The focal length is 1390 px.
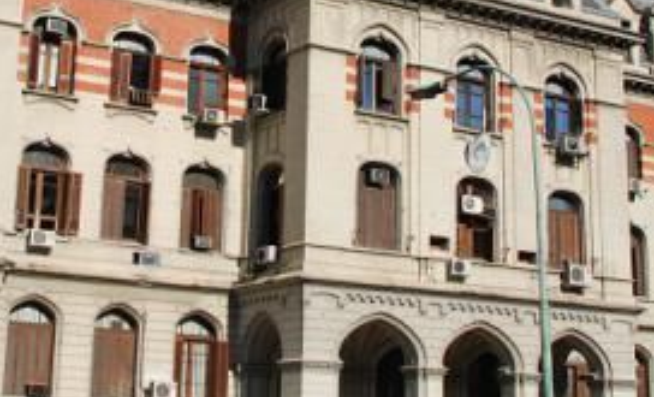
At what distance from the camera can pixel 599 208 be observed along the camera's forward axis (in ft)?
141

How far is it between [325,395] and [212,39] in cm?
1137

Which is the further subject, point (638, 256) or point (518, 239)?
point (638, 256)

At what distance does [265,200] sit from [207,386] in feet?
18.2

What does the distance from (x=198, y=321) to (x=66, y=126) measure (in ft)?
22.0

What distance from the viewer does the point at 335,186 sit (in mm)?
38218

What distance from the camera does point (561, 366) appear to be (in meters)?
43.8

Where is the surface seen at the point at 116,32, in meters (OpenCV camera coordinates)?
(-6.06, -4.78, 39.59)

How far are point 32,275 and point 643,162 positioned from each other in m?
22.9

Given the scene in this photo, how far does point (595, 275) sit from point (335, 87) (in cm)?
997

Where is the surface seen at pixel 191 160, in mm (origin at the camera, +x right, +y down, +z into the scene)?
(-3942, -1115, 40141)

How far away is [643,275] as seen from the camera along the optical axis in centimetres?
4872

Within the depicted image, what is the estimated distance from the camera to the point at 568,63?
143ft

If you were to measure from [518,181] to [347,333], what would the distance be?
7714mm

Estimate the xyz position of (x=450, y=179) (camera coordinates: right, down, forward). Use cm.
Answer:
(356, -56, 4024)

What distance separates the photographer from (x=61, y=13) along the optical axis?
128 feet

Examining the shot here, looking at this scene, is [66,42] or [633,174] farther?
[633,174]

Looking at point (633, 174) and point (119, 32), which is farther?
point (633, 174)

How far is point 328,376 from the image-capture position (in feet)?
120

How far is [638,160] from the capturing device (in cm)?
4941

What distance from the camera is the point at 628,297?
139ft
